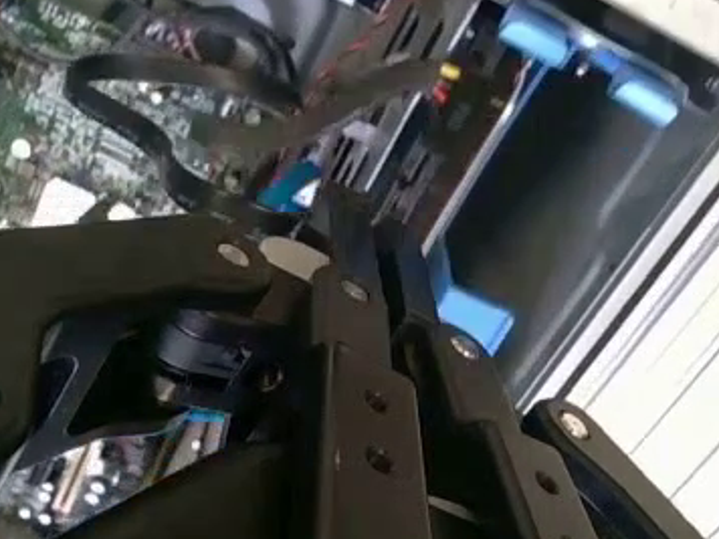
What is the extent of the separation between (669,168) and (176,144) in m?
0.210

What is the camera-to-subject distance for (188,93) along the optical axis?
0.338m

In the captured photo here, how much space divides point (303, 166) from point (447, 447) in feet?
0.590

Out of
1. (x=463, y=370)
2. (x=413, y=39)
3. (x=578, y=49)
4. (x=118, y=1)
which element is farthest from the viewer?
(x=118, y=1)

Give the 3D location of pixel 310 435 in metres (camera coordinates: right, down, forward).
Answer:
(-0.005, 0.018, 0.086)

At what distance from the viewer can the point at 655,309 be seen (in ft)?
1.307

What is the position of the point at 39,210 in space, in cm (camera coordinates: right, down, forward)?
(-14.4, -2.6, 35.5)

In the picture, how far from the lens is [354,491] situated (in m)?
0.078

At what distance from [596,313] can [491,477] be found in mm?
130

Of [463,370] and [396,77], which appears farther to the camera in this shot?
[396,77]

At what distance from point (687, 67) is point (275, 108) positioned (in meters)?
0.184

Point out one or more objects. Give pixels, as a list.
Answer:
- black wire (166, 69)

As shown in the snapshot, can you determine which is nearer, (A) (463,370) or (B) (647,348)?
(A) (463,370)

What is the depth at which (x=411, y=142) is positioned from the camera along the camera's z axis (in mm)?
214

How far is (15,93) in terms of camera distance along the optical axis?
1.112 feet

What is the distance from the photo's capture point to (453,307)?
22.7cm

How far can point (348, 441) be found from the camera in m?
0.085

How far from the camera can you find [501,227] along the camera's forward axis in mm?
307
